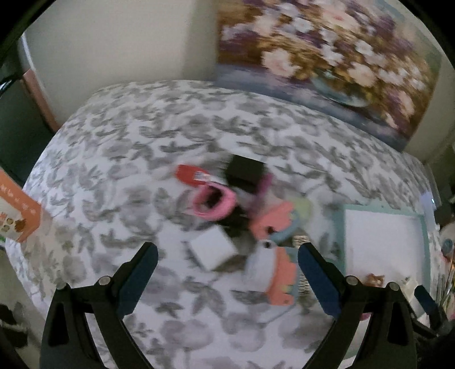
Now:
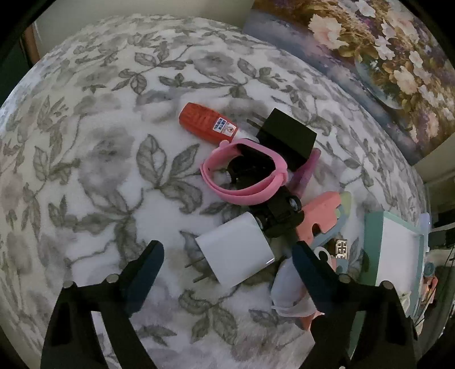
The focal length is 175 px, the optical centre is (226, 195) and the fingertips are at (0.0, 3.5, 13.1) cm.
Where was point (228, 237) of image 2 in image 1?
[204, 240]
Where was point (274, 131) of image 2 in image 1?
[231, 172]
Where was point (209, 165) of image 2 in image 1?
[194, 201]
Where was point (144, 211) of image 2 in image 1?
[161, 232]
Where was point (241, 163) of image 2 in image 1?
[215, 196]
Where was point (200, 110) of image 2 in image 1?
[186, 169]
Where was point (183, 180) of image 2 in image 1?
[182, 212]
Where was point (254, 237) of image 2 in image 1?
[219, 240]
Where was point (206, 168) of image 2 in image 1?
[193, 203]
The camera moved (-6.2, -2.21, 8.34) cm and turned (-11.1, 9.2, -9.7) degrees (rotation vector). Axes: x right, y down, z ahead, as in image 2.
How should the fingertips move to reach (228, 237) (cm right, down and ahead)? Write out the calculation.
Match in image 1: (204, 240)
Lens distortion: small
Corrected for the turn = (204, 240) rotated by (11.1, -9.2, 9.7) degrees = (171, 199)
Disparity in x = 171 − 228 = -57 px
Pixels from centre = 171 − 226 = -55 px
Depth = (focal length × move right − pixels from centre × move ahead) / disparity = (175 × (-6.2) − (-55) × 8.34) / (-57) = (-1085 − (-458.7)) / (-57) = -626.3 / (-57) = 11.0 cm
Right of the camera = (x − centre x) × depth / focal length = (228 − 226) × 11.0 / 175 = 0.1 cm
Down from the camera = (y − centre y) × depth / focal length = (237 − 195) × 11.0 / 175 = 2.6 cm
From the fingertips = (right, down, depth) − fingertips = (0.1, 2.6, 11.0) − (0.0, 3.5, 13.1) = (0.1, -0.9, -2.1) cm
Between the fingers? maybe
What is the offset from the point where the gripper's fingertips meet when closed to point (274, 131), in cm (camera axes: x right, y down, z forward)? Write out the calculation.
Match in image 1: (231, 172)
Lens distortion: small
Corrected for the turn = (231, 172) rotated by (11.1, -9.2, 9.7) degrees = (209, 135)
Disparity in x = 209 − 274 = -65 px
Pixels from centre = 209 − 226 = -17 px
Depth = (focal length × move right − pixels from centre × move ahead) / disparity = (175 × (-6.2) − (-17) × 8.34) / (-65) = (-1085 − (-141.78)) / (-65) = -943.22 / (-65) = 14.5 cm
Right of the camera ≈ 4.2 cm
Down from the camera ≈ -5.6 cm
From the fingertips = (right, down, depth) − fingertips = (4.2, -5.6, 14.5) − (0.0, 3.5, 13.1) = (4.2, -9.1, 1.4) cm
Between the fingers? no
